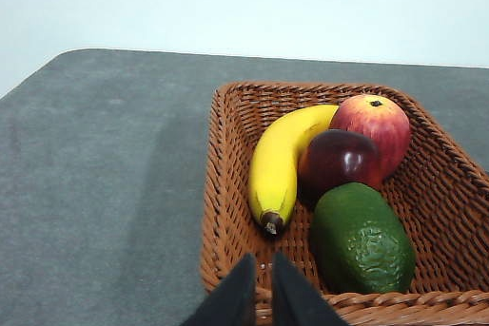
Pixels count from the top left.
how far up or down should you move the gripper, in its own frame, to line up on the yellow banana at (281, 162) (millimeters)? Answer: down 45 millimeters
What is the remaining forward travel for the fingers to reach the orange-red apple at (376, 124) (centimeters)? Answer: 23.1 centimeters
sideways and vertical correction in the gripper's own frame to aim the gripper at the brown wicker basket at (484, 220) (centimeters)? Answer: right 14.2 centimeters, down 6.3 centimeters
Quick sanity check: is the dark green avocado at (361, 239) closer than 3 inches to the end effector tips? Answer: no
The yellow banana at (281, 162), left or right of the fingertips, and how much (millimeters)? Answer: right 12 millimeters
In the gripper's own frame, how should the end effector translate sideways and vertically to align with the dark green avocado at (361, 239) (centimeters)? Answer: right 5.4 centimeters, down 5.6 centimeters
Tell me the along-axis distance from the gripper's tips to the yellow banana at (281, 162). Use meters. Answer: 0.205 meters
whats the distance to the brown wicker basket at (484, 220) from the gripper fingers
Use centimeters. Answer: 21.2 centimeters
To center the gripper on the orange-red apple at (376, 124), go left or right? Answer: right
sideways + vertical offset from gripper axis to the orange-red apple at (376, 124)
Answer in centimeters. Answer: right 8.9 centimeters, down 2.3 centimeters
